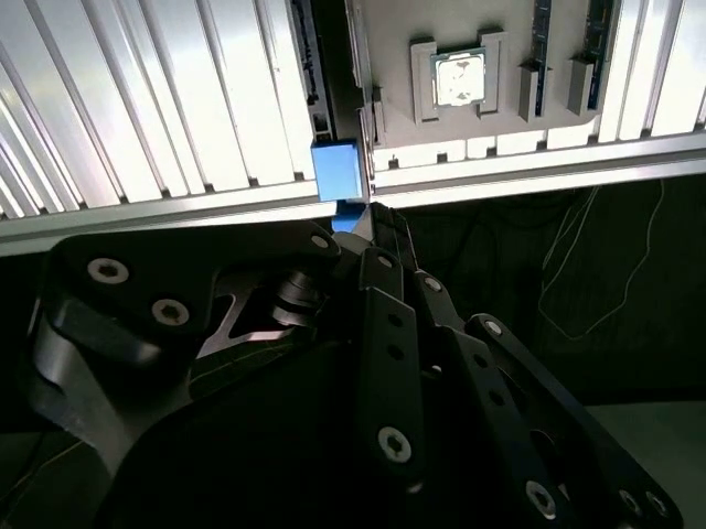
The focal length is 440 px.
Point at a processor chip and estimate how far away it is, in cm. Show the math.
Location: (459, 72)
Edge pixels: (457, 51), (461, 105)
Span in the image = sqrt((461 - 457)^2 + (105 - 51)^2) = 54 px
Actual span: about 3.6 cm
Distance = focal length * actual span / span in the image = 440 * 3.6 / 54 = 29.3 cm
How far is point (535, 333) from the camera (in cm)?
154.6
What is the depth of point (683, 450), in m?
1.585
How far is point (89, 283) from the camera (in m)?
0.068
